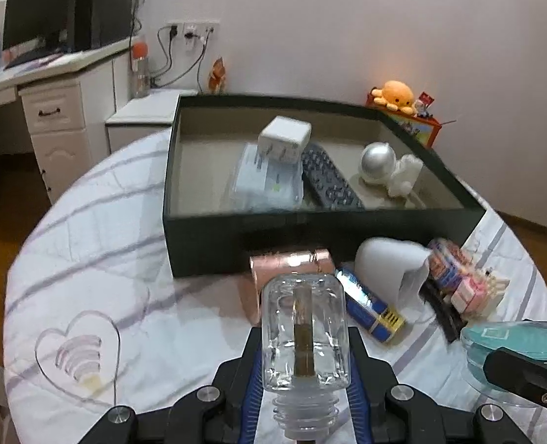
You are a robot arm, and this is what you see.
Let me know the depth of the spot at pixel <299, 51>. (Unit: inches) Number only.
48.2

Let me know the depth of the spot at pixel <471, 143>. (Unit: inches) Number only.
56.6

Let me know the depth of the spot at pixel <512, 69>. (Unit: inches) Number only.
43.2

